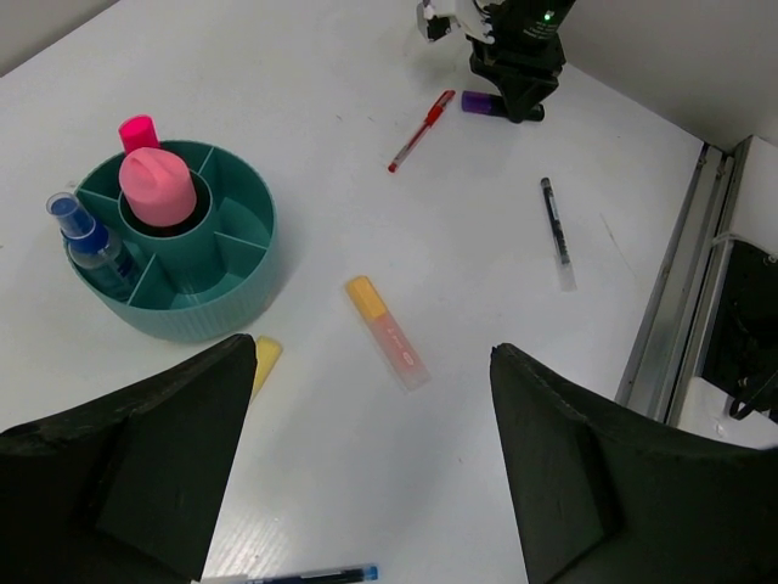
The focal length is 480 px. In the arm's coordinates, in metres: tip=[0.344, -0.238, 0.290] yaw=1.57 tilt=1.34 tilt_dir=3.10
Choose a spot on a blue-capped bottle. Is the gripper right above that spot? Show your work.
Blue-capped bottle: at (99, 252)
Going straight down, the gripper lands at: (327, 461)
Gap right in the image ≈ -0.164 m
Gap up in the image ≈ 0.112 m
Image right, in the arm's axes = (cos(yaw), sin(yaw)) = (cos(1.57), sin(1.57)) = (0.001, 1.000)
Image up, in the arm's axes = (-sin(yaw), cos(yaw)) = (-1.000, 0.001)
Move = gap right × image right + gap up × image up = -0.164 × (0.001, 1.000) + 0.112 × (-1.000, 0.001) = (-0.112, -0.164) m
Goal = tip + move = (0.344, -0.238) + (-0.112, -0.164) = (0.232, -0.402) m
Length of the move = √((-0.112)² + (-0.164)²) = 0.199 m
Lined up (within 0.02 m)? 0.199 ≥ 0.02, so no
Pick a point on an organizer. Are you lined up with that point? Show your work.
Organizer: at (209, 279)
Going straight down, the gripper lands at: (327, 461)
Gap right in the image ≈ -0.109 m
Gap up in the image ≈ 0.136 m
Image right, in the arm's axes = (cos(yaw), sin(yaw)) = (cos(1.57), sin(1.57)) = (0.001, 1.000)
Image up, in the arm's axes = (-sin(yaw), cos(yaw)) = (-1.000, 0.001)
Move = gap right × image right + gap up × image up = -0.109 × (0.001, 1.000) + 0.136 × (-1.000, 0.001) = (-0.136, -0.109) m
Goal = tip + move = (0.344, -0.238) + (-0.136, -0.109) = (0.208, -0.347) m
Length of the move = √((-0.136)² + (-0.109)²) = 0.174 m
Lined up (within 0.02 m)? 0.174 ≥ 0.02, so no
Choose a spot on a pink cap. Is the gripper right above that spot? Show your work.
Pink cap: at (154, 179)
Going straight down, the gripper lands at: (327, 461)
Gap right in the image ≈ -0.123 m
Gap up in the image ≈ 0.142 m
Image right, in the arm's axes = (cos(yaw), sin(yaw)) = (cos(1.57), sin(1.57)) = (0.001, 1.000)
Image up, in the arm's axes = (-sin(yaw), cos(yaw)) = (-1.000, 0.001)
Move = gap right × image right + gap up × image up = -0.123 × (0.001, 1.000) + 0.142 × (-1.000, 0.001) = (-0.142, -0.123) m
Goal = tip + move = (0.344, -0.238) + (-0.142, -0.123) = (0.202, -0.361) m
Length of the move = √((-0.142)² + (-0.123)²) = 0.188 m
Lined up (within 0.02 m)? 0.188 ≥ 0.02, so no
